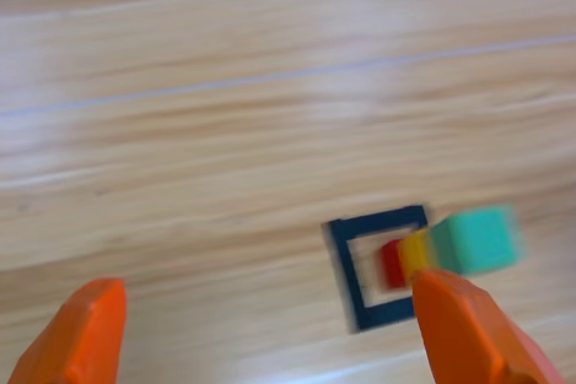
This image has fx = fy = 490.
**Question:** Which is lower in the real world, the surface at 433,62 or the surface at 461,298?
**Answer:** The surface at 433,62 is lower.

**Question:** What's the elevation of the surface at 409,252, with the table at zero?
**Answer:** Its height is 51 mm.

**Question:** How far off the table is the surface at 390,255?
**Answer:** It's 20 mm up.

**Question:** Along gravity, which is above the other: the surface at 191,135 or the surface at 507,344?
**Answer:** It's the surface at 507,344.

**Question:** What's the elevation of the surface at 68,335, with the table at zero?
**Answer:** Its height is 295 mm.

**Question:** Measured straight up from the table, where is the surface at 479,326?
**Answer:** Its height is 305 mm.

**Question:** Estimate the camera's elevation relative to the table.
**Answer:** It's 409 mm up.

